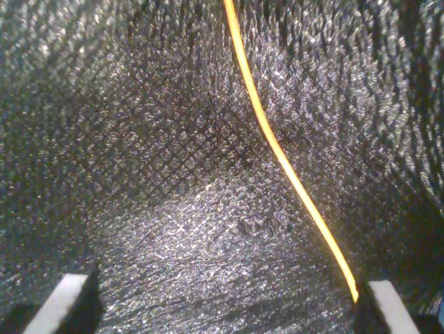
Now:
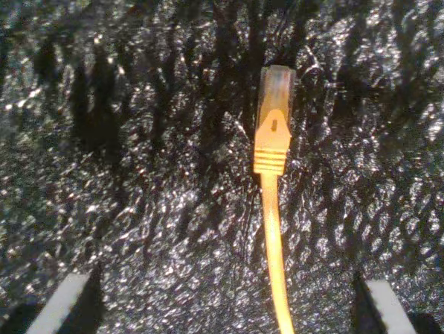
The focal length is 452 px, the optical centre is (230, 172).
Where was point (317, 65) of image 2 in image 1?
out of view
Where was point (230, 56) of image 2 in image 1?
out of view
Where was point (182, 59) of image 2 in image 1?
out of view
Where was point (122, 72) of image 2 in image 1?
out of view
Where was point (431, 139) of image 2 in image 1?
out of view
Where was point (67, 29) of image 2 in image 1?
out of view
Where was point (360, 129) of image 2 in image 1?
out of view
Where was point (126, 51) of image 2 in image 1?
out of view
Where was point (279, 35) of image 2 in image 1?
out of view
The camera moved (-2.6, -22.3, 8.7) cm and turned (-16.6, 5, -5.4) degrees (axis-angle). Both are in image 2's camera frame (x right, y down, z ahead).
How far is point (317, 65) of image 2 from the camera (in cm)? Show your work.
Match in image 1: out of view, so can't triangulate
Estimated depth ≈ 16.1 cm
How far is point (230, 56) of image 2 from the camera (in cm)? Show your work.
Match in image 1: out of view, so can't triangulate
Estimated depth ≈ 15.8 cm
